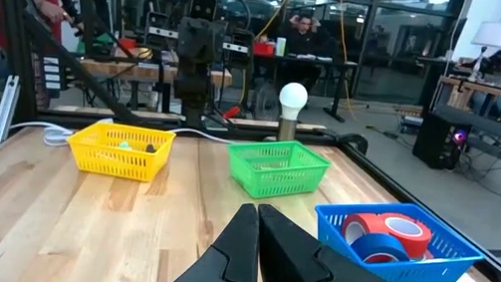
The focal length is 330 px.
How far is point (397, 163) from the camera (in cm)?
289.4
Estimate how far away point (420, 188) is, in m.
2.439
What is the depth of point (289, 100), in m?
0.671
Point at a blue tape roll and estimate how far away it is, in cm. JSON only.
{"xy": [378, 248], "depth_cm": 33.9}
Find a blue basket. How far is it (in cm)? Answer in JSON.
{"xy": [440, 271], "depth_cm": 33.4}
